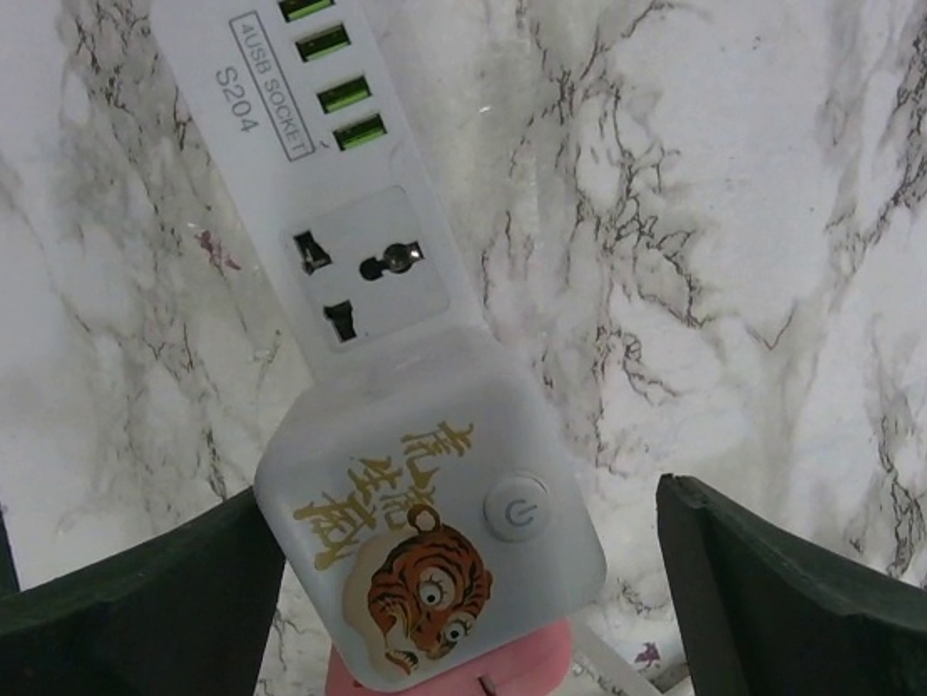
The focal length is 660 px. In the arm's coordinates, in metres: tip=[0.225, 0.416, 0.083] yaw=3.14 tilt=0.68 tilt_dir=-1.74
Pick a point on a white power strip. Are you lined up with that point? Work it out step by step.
White power strip: at (286, 84)
Where the gripper would land if lowered straight down: (483, 492)
Gap right in the image: about -0.043 m
Gap up in the image: about 0.095 m
Image right, in the arm's axes = (cos(yaw), sin(yaw)) = (cos(3.14), sin(3.14)) = (-1.000, 0.002)
Image up, in the arm's axes = (-sin(yaw), cos(yaw)) = (-0.002, -1.000)
Move = gap right * image right + gap up * image up = -0.043 * (-1.000, 0.002) + 0.095 * (-0.002, -1.000) = (0.043, -0.095) m
Target = tip + move = (0.225, 0.416) + (0.043, -0.095) = (0.268, 0.321) m
Distance to move = sqrt(0.043^2 + (-0.095)^2) = 0.104 m
Lined up (within 0.02 m)? 0.104 >= 0.02, so no
